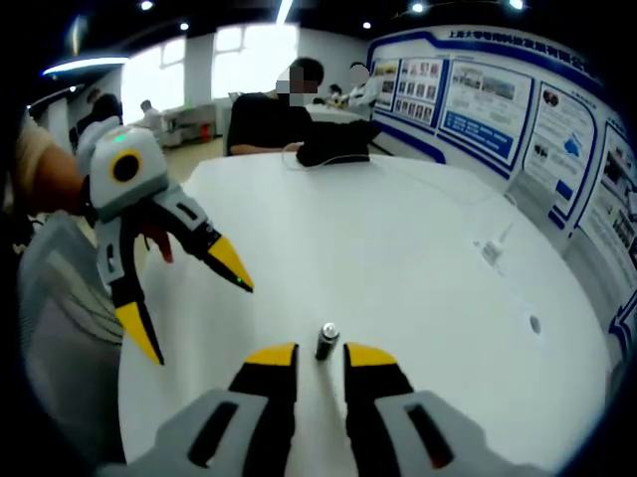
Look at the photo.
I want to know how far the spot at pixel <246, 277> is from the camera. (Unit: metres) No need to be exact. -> approx. 0.15m
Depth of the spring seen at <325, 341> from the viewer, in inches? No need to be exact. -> approx. 6in
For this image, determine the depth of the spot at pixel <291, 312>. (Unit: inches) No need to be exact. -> approx. 8in
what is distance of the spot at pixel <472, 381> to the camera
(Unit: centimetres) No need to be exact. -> approx. 15cm
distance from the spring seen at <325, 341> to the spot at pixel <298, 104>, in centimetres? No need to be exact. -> approx. 115cm
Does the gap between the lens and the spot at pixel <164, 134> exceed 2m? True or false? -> true
